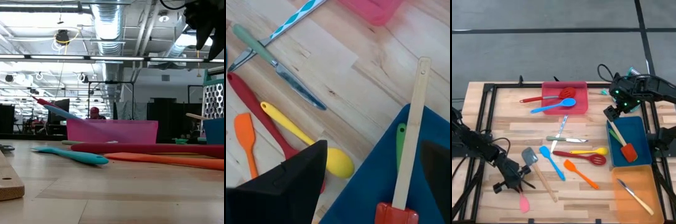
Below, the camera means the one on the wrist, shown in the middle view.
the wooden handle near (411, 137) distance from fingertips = 16 cm
